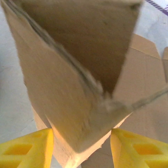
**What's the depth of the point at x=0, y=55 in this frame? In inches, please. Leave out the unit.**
9.6

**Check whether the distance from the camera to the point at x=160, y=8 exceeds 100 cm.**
No

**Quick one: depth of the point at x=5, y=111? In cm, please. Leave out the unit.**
19.5

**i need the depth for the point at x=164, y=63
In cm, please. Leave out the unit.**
35.5

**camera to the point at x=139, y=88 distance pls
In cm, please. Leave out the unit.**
28.7

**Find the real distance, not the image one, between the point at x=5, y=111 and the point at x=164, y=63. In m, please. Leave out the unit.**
0.370

